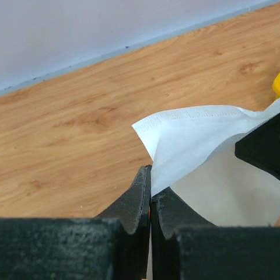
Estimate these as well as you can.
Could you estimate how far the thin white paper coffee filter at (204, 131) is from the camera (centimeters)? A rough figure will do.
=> That's 15cm.
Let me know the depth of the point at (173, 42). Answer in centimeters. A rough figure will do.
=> It's 56cm away.
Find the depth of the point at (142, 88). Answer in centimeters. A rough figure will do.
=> I'd say 52cm.
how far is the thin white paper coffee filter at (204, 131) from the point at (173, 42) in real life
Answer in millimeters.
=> roughly 464mm
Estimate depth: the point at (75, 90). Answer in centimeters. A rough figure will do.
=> Somewhere near 55cm.
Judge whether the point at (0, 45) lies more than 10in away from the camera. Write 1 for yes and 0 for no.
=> 1
